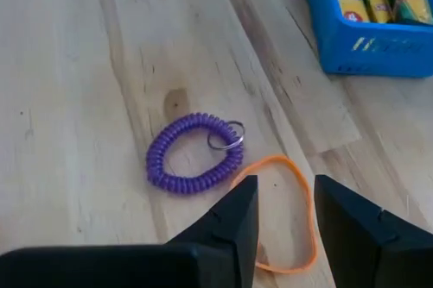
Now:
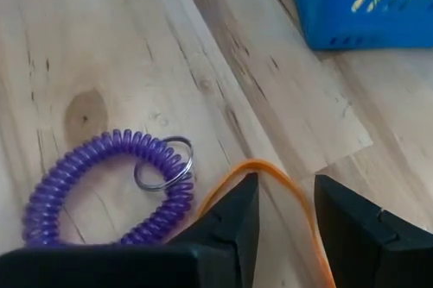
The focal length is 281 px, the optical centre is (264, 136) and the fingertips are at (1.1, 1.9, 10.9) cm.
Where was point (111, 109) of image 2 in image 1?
[192, 100]
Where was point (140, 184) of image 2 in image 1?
[210, 145]
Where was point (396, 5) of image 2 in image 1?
[381, 49]
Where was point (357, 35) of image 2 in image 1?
[356, 66]
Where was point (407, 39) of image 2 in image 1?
[393, 72]
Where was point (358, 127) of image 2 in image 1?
[352, 126]
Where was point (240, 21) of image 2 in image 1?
[277, 51]
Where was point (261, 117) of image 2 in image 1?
[287, 114]
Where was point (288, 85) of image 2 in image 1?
[307, 95]
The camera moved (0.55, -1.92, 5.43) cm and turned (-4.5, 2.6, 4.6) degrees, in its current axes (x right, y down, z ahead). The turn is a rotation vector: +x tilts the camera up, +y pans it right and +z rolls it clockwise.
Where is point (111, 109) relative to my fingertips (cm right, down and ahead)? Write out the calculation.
In image 1: (192, 100)
Lens distortion: small
With the camera's turn undone = (192, 100) rotated by (4.5, -2.6, -4.6) degrees = (174, 83)
Disparity in x = 174 − 111 = 63 px
Pixels from centre = 174 − 264 = -90 px
Depth = (focal length × move right − pixels from centre × move ahead) ÷ disparity = (281 × 0.55 − (-90) × 5.43) ÷ 63 = (154.55 − (-488.7)) ÷ 63 = 643.25 ÷ 63 = 10.2 cm
Right of the camera = (x − centre x) × depth ÷ focal length = (111 − 264) × 10.2 ÷ 281 = -5.6 cm
Down from the camera = (y − centre y) × depth ÷ focal length = (109 − 136) × 10.2 ÷ 281 = -1.0 cm
Offset = (right, down, depth) − fingertips = (-5.6, -1.0, 10.2) − (1.1, 1.9, 10.9) = (-6.7, -2.9, -0.7) cm
Between the fingers? no
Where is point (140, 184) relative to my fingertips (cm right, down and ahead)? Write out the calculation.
In image 1: (210, 145)
Lens distortion: small
With the camera's turn undone = (210, 145) rotated by (4.5, -2.6, -4.6) degrees = (197, 128)
Disparity in x = 197 − 140 = 57 px
Pixels from centre = 197 − 264 = -67 px
Depth = (focal length × move right − pixels from centre × move ahead) ÷ disparity = (281 × 0.55 − (-67) × 5.43) ÷ 57 = (154.55 − (-363.81)) ÷ 57 = 518.36 ÷ 57 = 9.1 cm
Right of the camera = (x − centre x) × depth ÷ focal length = (140 − 264) × 9.1 ÷ 281 = -4.0 cm
Down from the camera = (y − centre y) × depth ÷ focal length = (184 − 136) × 9.1 ÷ 281 = 1.6 cm
Offset = (right, down, depth) − fingertips = (-4.0, 1.6, 9.1) − (1.1, 1.9, 10.9) = (-5.1, -0.3, -1.8) cm
Between the fingers? no
